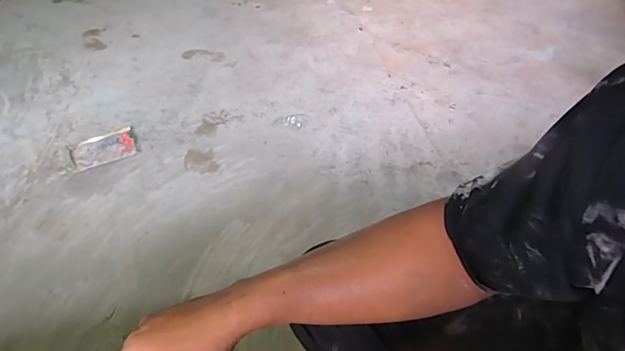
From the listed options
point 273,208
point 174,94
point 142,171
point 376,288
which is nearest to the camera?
point 376,288

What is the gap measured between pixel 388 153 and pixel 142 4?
61.93 inches

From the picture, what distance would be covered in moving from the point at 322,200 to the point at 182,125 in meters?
0.585

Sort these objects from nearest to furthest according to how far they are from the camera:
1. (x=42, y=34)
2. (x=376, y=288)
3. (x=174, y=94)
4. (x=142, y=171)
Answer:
1. (x=376, y=288)
2. (x=142, y=171)
3. (x=174, y=94)
4. (x=42, y=34)

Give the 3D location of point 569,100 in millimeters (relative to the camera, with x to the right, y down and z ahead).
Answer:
(815, -238, 1280)

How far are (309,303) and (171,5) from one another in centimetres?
201.3

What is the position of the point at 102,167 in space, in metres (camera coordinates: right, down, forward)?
(-0.633, -0.025, 1.216)

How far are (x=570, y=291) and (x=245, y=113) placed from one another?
3.935 feet

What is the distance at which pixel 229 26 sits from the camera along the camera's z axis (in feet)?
6.069

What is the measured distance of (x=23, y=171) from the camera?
1.214 meters

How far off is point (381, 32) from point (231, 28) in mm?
676

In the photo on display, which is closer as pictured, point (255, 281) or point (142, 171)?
point (255, 281)

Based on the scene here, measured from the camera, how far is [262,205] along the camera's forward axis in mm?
1085

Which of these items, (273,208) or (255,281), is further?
(273,208)

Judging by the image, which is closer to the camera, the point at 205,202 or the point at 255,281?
the point at 255,281

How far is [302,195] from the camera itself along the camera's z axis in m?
1.104

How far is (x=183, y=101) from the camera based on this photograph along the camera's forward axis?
1.449 m

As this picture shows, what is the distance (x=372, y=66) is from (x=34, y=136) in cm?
118.9

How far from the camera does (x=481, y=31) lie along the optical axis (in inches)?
64.60

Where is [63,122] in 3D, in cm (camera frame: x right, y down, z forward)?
(-84.4, -17.9, 137.2)

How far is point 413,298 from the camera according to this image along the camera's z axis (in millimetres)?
371

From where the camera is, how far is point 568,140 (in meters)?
0.244

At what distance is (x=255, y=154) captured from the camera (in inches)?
48.43
